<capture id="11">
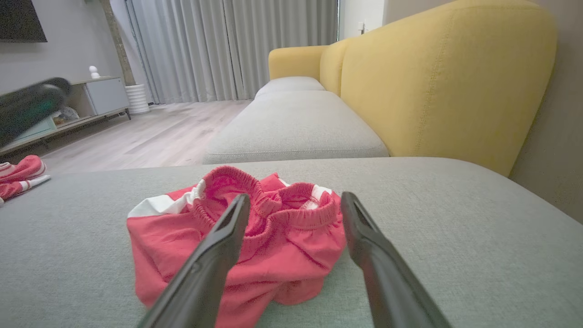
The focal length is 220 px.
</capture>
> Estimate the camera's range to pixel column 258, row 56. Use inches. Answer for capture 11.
130.4 inches
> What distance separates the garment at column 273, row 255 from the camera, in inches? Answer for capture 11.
7.1 inches
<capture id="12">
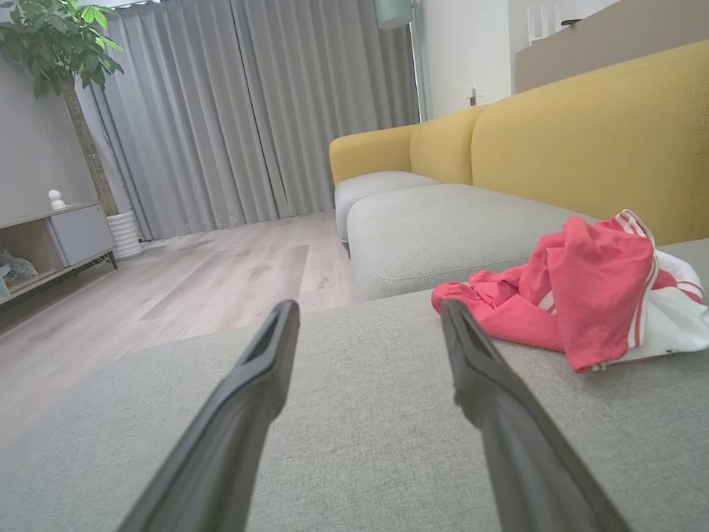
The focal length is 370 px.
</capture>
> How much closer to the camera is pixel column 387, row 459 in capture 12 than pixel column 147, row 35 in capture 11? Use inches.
116.0 inches
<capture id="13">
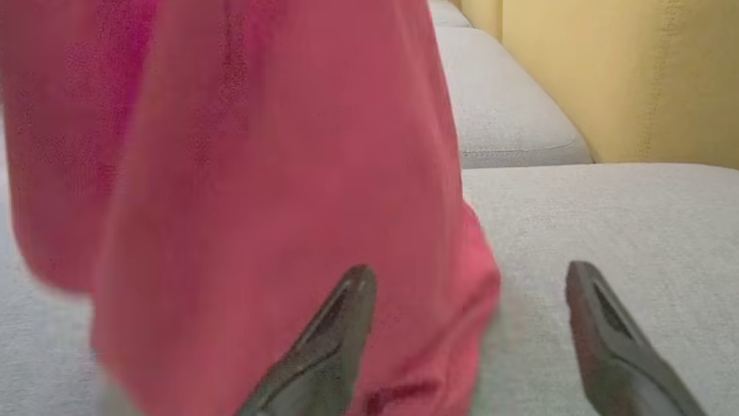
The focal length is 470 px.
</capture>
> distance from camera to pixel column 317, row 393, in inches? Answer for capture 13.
3.1 inches
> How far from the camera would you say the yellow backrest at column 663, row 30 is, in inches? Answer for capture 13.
19.7 inches
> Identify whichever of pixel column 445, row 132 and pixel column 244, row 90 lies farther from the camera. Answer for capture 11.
Pixel column 244, row 90
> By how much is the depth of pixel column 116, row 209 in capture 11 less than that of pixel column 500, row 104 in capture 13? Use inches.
15.3 inches
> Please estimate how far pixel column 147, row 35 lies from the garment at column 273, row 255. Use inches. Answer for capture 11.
168.0 inches
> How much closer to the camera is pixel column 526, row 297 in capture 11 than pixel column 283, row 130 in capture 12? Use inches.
133.7 inches
